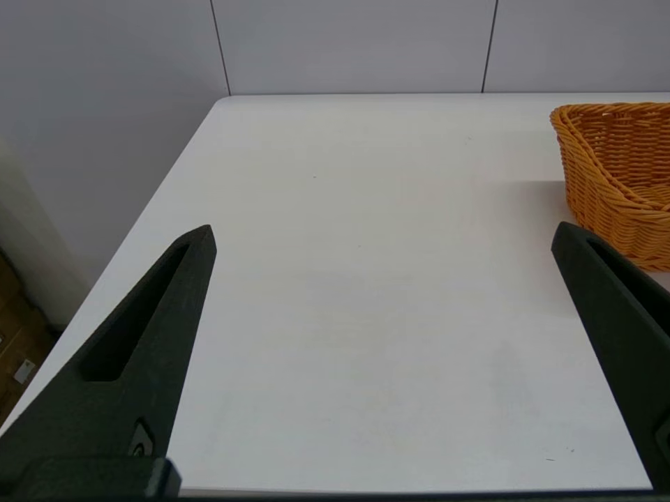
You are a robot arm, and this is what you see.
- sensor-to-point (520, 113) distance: 63.9 centimeters
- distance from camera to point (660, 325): 8.1 centimeters
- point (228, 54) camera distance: 67.0 centimeters
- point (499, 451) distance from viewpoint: 27.5 centimeters
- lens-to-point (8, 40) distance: 66.3 centimeters
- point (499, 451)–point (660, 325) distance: 22.8 centimeters
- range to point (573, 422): 28.6 centimeters
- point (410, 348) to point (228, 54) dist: 53.7 centimeters
